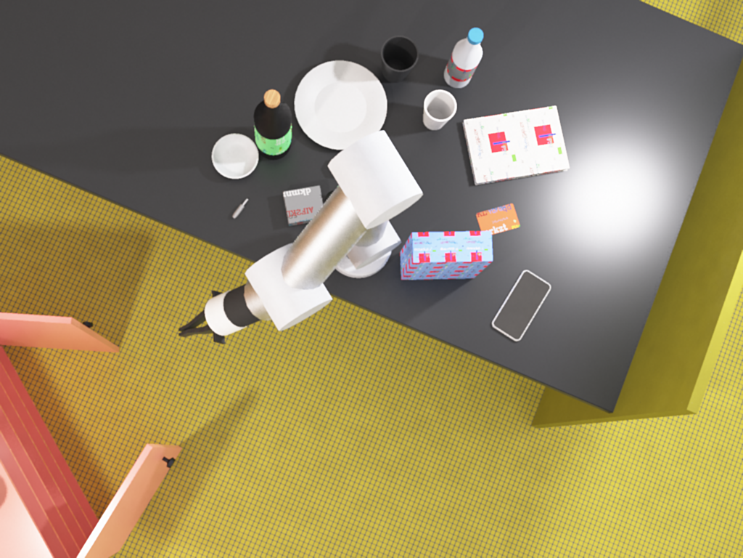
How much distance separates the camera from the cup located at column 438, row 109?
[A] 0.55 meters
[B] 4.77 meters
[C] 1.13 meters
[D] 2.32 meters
D
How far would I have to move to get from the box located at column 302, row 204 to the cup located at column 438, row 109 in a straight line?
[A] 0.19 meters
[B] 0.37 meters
B
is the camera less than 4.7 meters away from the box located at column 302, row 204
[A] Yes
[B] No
A
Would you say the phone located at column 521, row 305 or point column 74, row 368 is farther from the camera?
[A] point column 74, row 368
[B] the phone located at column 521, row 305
A
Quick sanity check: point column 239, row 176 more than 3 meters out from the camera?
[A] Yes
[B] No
B
